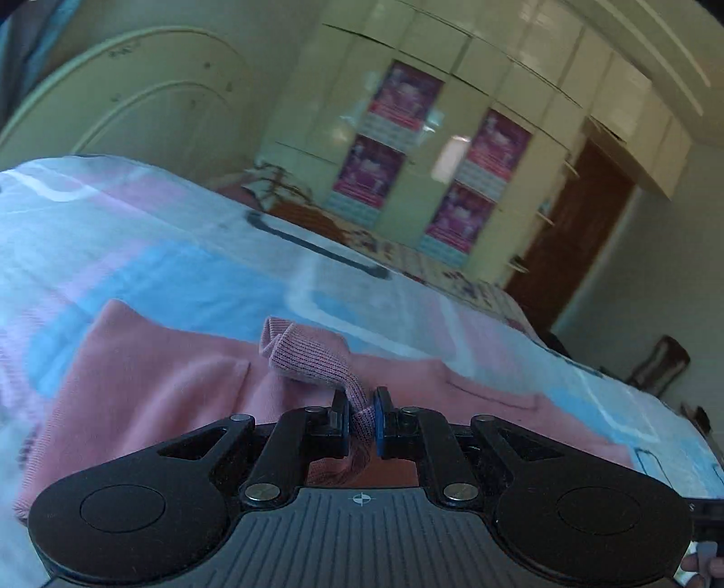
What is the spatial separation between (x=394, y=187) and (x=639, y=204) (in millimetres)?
2707

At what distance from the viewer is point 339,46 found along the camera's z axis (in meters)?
1.743

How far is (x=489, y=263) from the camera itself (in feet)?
8.336

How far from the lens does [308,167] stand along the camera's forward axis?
2182 mm

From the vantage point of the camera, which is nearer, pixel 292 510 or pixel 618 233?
pixel 292 510

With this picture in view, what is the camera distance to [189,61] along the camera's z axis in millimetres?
774

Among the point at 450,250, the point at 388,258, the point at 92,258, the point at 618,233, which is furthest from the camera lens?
the point at 618,233

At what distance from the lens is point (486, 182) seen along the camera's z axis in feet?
7.321

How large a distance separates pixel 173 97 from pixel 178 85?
43 millimetres

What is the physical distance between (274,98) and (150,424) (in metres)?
2.263

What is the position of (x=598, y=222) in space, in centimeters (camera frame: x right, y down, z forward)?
(240.2, -93.6, 277.1)

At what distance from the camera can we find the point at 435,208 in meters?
2.332

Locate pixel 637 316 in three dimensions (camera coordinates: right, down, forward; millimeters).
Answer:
(2491, 27, 2343)

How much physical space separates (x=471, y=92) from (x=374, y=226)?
122.6 centimetres

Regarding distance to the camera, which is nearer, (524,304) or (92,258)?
(92,258)

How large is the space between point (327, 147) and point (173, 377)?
89.48 inches

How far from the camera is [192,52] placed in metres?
0.757

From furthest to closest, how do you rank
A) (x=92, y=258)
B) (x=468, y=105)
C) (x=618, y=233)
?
(x=618, y=233)
(x=468, y=105)
(x=92, y=258)

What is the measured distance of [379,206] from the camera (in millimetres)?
2320

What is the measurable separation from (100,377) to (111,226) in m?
0.213

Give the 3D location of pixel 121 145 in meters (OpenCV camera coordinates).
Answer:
(-0.695, -0.483, 0.700)

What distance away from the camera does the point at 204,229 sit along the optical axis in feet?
1.206
